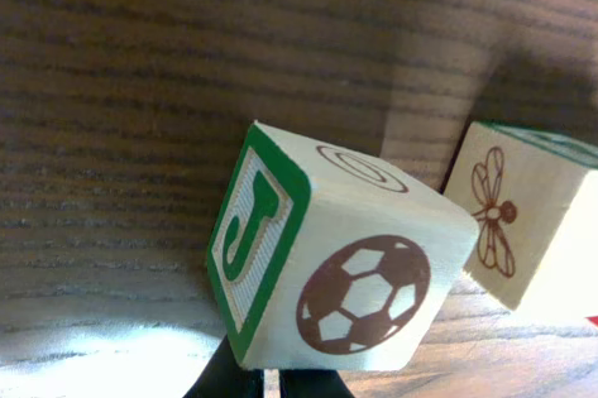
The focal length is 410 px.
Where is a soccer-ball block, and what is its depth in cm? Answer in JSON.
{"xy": [341, 241], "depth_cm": 5.5}
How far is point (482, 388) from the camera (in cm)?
14.1
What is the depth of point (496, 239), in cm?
7.9
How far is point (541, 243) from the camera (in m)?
0.071
